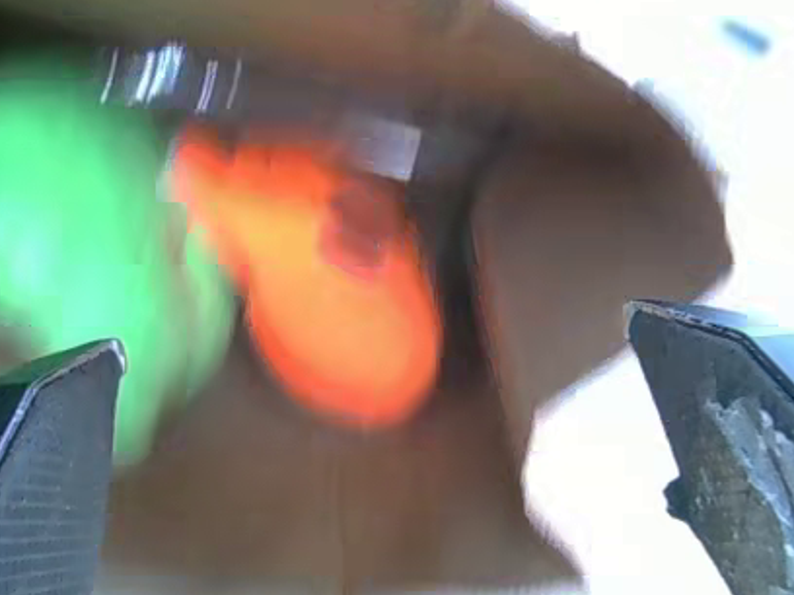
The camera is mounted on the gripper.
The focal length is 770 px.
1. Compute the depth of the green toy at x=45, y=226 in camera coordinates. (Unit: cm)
about 17.8 cm
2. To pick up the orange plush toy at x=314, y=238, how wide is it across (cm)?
about 5.1 cm
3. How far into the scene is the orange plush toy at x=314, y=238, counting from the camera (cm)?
about 21.2 cm
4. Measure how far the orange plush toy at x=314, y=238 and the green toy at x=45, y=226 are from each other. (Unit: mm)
about 71 mm
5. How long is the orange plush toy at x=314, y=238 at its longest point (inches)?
about 3.5 in
